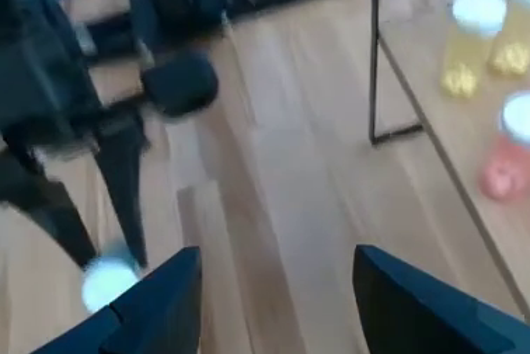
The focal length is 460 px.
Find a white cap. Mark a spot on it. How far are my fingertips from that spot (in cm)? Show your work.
Where the fingertips would meet: pixel (286, 262), depth: about 10.9 cm
White cap: pixel (480, 4), depth: about 24.1 cm
Forward = object depth - fingertip depth = 24.1 - 10.9 = 13.2 cm
Right of the fingertips: about 11.7 cm
Down from the fingertips: about -11.5 cm
Distance = sqrt(forward^2 + right^2 + down^2) = sqrt(13.2^2 + 11.7^2 + (-11.5)^2) = 21.1 cm
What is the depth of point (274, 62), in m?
0.532
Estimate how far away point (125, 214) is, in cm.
24.8
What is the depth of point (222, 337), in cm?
39.0
